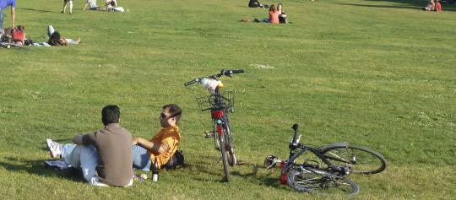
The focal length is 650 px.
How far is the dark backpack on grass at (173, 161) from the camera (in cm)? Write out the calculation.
Opposite edges: (181, 150), (166, 169)
Actual span ≈ 38.6 cm
Span in pixels = √((181 - 166)² + (169 - 150)²) = 24 px
Depth = focal length · actual span / span in pixels = 650 · 38.6 / 24 = 1045.4 cm
